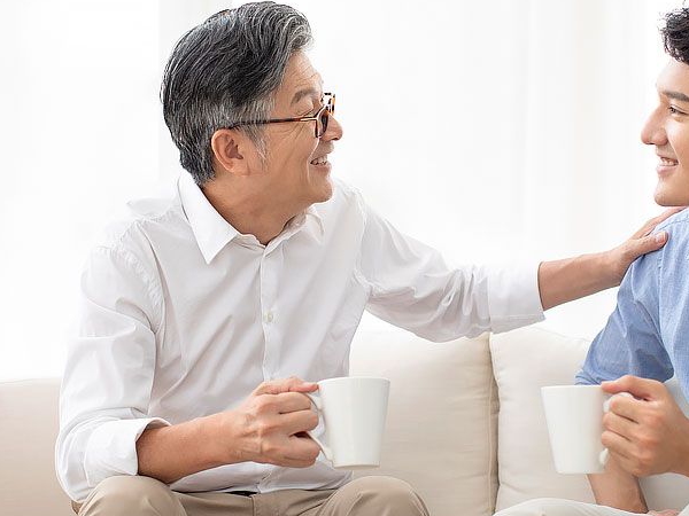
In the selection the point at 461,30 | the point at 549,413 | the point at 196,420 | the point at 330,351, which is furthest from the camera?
the point at 461,30

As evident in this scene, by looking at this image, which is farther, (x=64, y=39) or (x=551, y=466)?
(x=64, y=39)

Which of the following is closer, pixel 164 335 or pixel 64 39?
pixel 164 335

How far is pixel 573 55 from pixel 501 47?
17 centimetres

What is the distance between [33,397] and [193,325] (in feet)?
1.38

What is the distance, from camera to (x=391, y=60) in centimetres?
288

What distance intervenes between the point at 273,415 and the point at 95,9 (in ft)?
6.29

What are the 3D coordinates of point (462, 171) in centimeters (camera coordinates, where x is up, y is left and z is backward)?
(20, -27, -281)

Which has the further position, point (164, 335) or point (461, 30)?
point (461, 30)

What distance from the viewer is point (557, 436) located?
1.40 m

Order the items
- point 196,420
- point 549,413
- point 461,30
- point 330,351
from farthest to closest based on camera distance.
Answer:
point 461,30 → point 330,351 → point 196,420 → point 549,413

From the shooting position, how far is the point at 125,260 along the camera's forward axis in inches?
73.4

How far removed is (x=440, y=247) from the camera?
2.80 m

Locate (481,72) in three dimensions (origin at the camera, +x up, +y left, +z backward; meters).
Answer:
(0.43, -0.32, -2.80)

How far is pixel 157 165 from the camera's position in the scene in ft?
10.3

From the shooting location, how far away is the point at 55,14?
3214 millimetres

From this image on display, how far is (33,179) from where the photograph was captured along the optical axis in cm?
320

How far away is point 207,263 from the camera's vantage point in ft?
6.34

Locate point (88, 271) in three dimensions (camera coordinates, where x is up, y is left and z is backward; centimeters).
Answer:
(-2, 39, -185)

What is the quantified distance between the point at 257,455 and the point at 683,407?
2.87ft

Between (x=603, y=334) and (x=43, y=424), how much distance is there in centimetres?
100

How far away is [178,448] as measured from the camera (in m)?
1.68

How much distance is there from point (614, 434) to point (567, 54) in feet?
4.81
